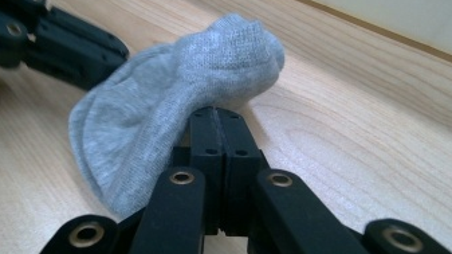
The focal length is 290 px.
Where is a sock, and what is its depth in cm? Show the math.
Location: (175, 88)
Edges: (86, 176), (251, 22)
Apparent span = sqrt((251 - 86)^2 + (176 - 22)^2) = 226 px
True span ≈ 7.7 cm
Distance = focal length * true span / apparent span = 290 * 7.7 / 226 = 9.9 cm
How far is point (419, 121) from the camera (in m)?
0.128
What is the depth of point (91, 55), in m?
0.130
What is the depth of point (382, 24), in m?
0.154
